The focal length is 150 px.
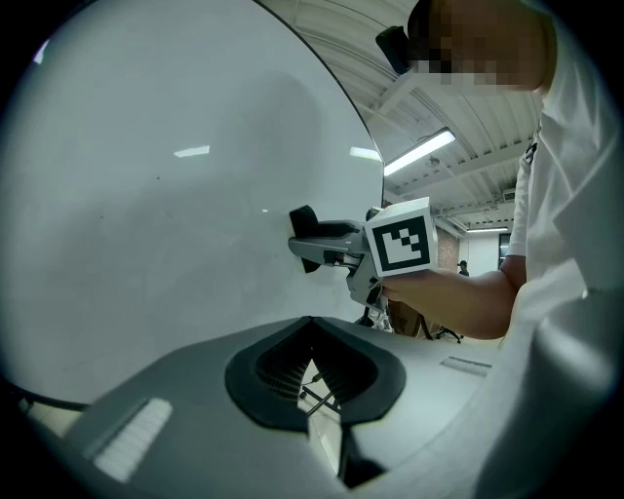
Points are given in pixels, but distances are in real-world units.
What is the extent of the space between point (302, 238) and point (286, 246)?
3.07 inches

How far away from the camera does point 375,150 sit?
2.288 ft

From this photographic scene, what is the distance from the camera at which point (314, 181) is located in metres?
0.33

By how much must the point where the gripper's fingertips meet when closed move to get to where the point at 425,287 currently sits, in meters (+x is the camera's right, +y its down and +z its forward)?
(0.137, -0.004, 0.048)

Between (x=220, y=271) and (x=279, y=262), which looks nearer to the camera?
(x=220, y=271)

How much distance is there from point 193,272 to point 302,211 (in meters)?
0.18

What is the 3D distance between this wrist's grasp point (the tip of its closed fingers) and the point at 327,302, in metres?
0.34

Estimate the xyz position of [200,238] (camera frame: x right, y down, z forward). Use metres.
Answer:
(-0.147, -0.014, 0.167)

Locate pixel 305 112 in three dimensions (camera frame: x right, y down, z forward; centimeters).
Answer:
(-1.5, -32.5, 27.5)

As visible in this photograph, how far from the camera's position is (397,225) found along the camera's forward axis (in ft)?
0.42

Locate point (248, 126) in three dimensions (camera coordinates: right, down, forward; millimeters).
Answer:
(-105, -201, 188)

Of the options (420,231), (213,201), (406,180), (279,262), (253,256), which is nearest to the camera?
(420,231)

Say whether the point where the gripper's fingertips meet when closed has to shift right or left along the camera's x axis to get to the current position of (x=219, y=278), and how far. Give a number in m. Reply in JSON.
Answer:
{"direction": "left", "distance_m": 0.142}

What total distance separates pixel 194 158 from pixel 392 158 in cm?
288.7

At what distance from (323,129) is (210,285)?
17.41 inches

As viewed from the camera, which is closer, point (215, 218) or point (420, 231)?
point (420, 231)

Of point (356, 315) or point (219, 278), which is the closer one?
point (219, 278)

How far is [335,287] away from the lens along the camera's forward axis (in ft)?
1.52

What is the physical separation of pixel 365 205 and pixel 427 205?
520mm

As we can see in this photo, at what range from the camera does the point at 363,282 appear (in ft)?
0.58

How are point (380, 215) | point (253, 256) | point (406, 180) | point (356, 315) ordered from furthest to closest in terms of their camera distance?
1. point (406, 180)
2. point (356, 315)
3. point (253, 256)
4. point (380, 215)

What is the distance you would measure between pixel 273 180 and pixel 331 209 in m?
0.19

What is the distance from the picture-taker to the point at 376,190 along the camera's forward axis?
723 millimetres

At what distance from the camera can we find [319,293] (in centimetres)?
39.3

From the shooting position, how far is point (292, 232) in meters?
0.23

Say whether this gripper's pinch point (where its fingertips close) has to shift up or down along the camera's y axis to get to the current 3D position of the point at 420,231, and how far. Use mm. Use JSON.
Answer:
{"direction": "up", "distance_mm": 70}

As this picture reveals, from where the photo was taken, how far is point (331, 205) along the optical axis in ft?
1.29
